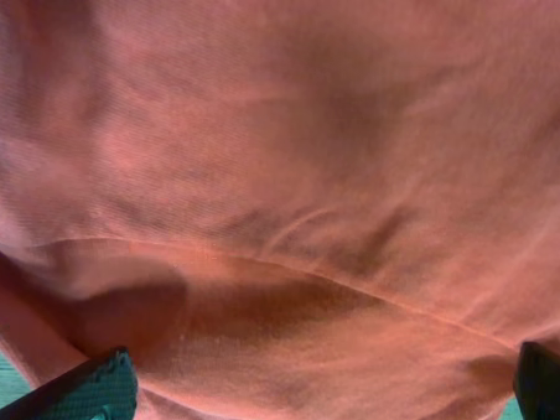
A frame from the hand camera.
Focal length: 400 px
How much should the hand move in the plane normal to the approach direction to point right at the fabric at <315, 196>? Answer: Left by 0.3cm; up by 2.7cm.
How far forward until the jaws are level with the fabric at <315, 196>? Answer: Approximately 4.1cm.
